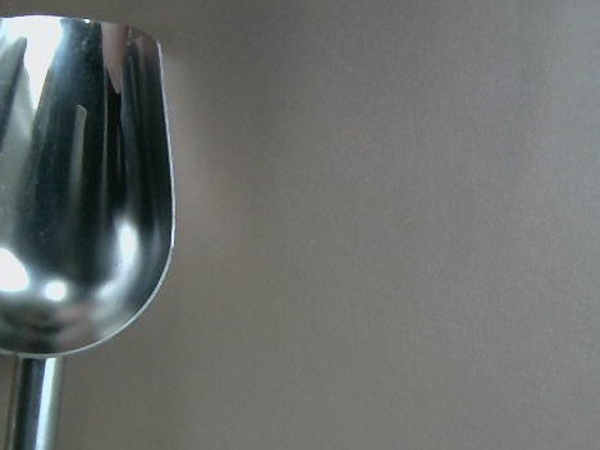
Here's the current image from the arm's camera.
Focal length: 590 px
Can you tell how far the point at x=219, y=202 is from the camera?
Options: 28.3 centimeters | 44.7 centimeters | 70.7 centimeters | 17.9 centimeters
28.3 centimeters
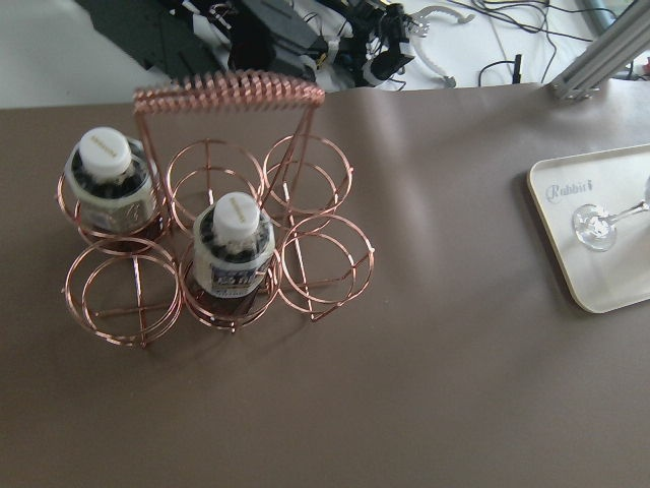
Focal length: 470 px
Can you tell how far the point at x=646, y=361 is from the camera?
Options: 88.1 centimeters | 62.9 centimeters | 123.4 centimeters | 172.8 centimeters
62.9 centimeters
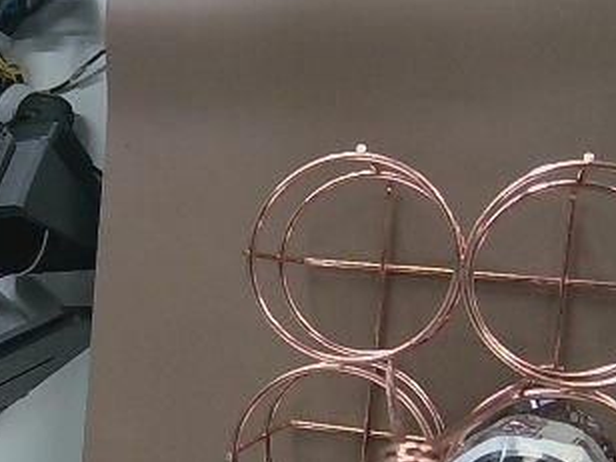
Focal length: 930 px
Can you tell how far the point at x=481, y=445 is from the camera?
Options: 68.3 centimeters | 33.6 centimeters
33.6 centimeters
